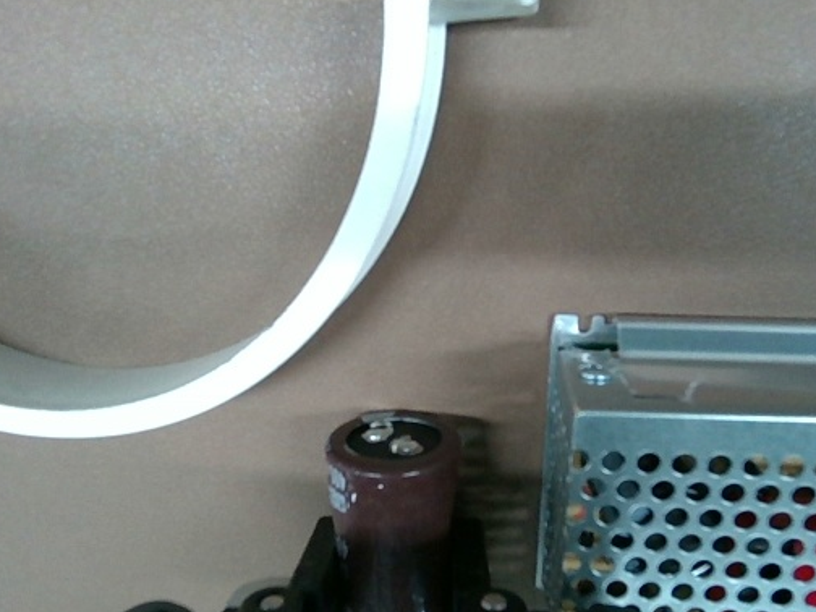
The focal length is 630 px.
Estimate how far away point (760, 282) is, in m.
0.14
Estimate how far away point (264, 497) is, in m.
0.16
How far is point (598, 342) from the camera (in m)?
0.14
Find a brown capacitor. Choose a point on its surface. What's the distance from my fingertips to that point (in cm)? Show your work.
Where the fingertips would meet: at (398, 576), depth: about 16.4 cm
Brown capacitor: at (391, 460), depth: about 12.7 cm
Ahead = object depth - fingertip depth = 12.7 - 16.4 = -3.7 cm
Right of the fingertips: about 0.1 cm
Down from the fingertips: about -3.8 cm
Distance = sqrt(ahead^2 + right^2 + down^2) = sqrt((-3.7)^2 + 0.1^2 + (-3.8)^2) = 5.3 cm
